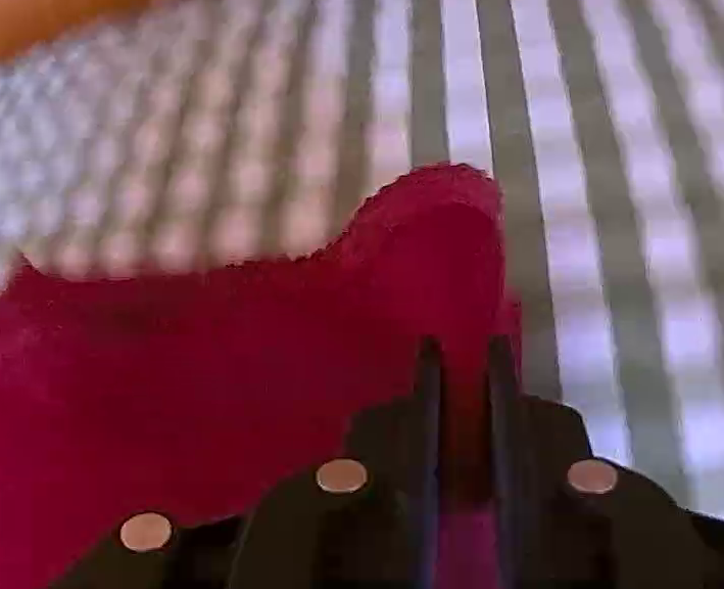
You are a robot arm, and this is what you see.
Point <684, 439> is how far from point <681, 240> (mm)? I'd say 55 mm.
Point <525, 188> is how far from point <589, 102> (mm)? I'd say 38 mm.
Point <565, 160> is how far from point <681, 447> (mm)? I'd say 93 mm.
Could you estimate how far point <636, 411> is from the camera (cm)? The camera is 14.2 cm from point <636, 411>.
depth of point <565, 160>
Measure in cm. About 18.2 cm.
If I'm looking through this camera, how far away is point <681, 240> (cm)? The depth is 15.6 cm.
